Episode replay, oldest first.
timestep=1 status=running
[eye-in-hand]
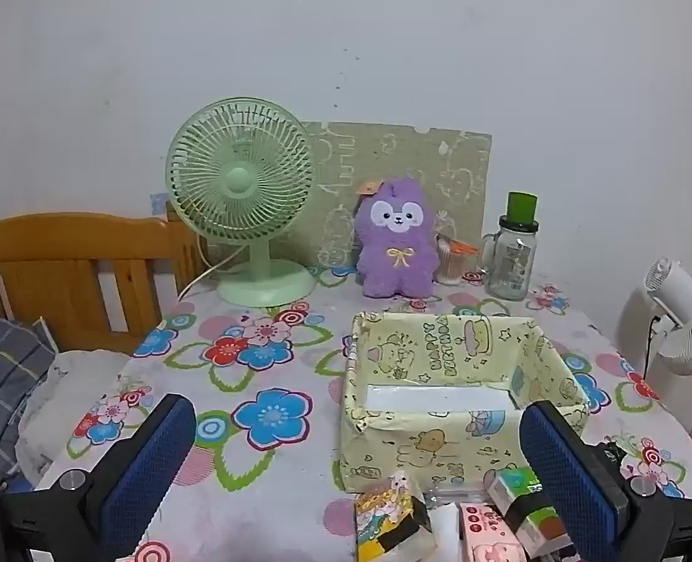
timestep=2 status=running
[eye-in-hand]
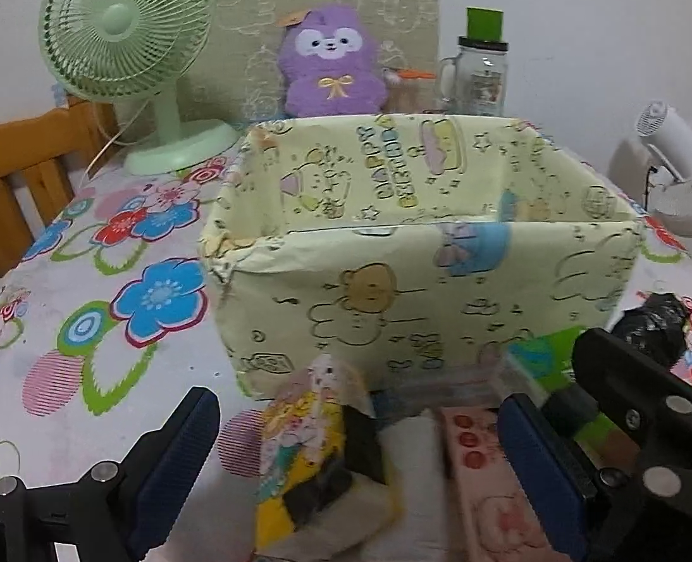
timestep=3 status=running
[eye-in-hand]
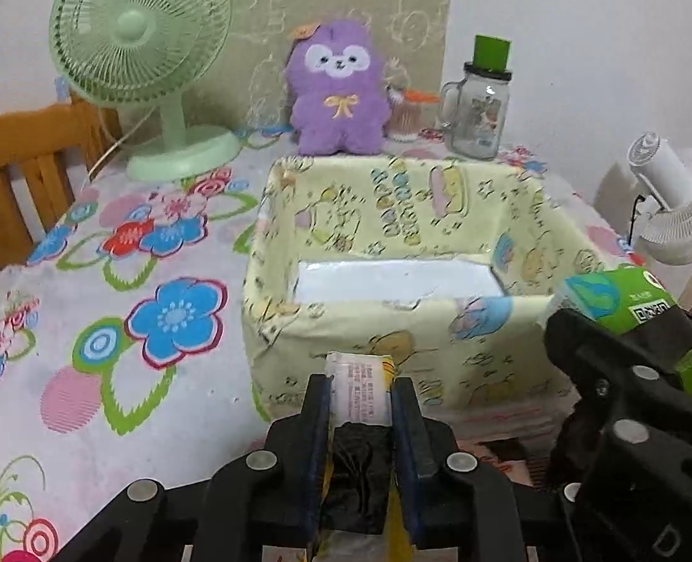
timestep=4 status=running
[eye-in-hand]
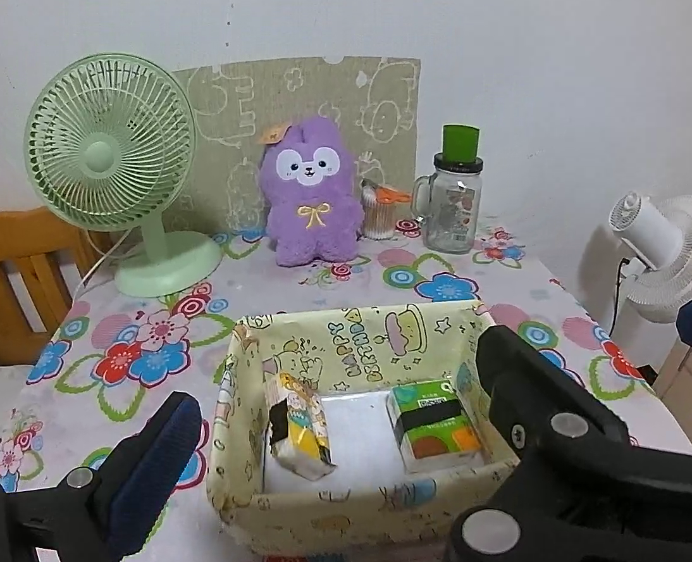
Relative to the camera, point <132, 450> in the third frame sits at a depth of 19 cm.
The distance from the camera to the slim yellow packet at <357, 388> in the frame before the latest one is 12 cm.
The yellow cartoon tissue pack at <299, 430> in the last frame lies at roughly 25 cm from the camera.
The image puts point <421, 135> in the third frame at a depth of 59 cm.
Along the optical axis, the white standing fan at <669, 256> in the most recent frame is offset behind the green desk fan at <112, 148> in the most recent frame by 23 cm.
